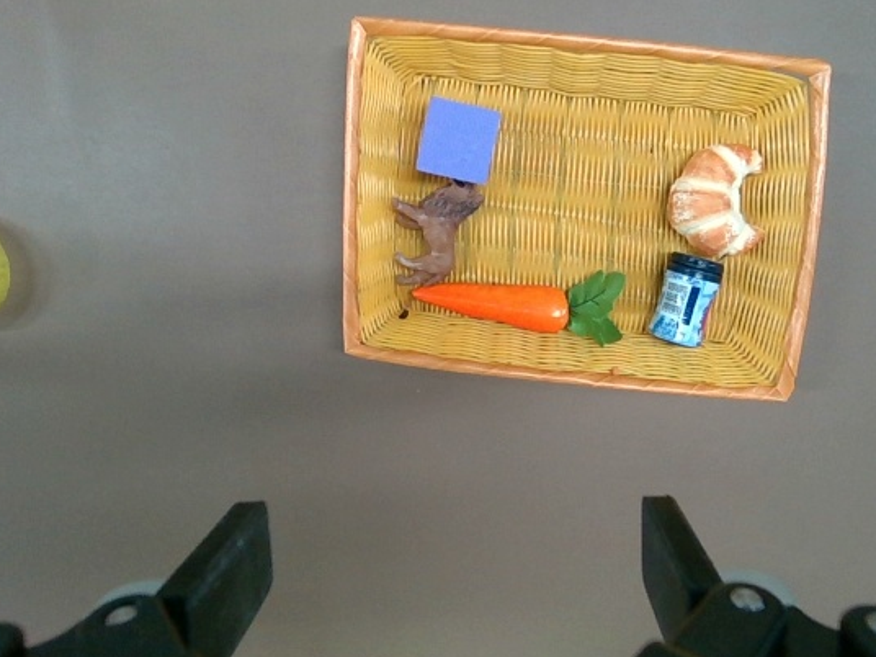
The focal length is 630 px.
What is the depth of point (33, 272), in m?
0.609
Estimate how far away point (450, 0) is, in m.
0.569
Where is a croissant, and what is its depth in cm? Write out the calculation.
Pixel: (705, 213)
Opposite edges: (715, 146), (715, 257)
Size in pixels = 257 − 146 = 111 px
True size ≈ 9.6 cm
Distance = focal length × true size / size in pixels = 630 × 9.6 / 111 = 54.5 cm
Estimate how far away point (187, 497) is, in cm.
63.4
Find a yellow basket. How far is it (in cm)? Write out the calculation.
Pixel: (603, 118)
Opposite edges: (346, 189), (818, 231)
Size in pixels = √((818 − 346)² + (231 − 189)²) = 474 px
True size ≈ 39.7 cm
Distance = focal length × true size / size in pixels = 630 × 39.7 / 474 = 52.8 cm
